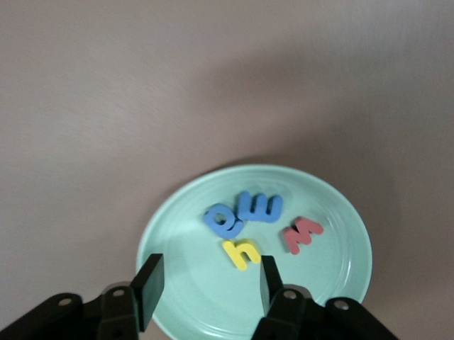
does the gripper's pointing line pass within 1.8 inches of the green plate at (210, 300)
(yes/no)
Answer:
No.
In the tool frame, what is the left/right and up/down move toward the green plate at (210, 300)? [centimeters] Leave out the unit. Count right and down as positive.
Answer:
(-0.9, 7.3)
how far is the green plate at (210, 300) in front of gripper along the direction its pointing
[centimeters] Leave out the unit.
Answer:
10.0
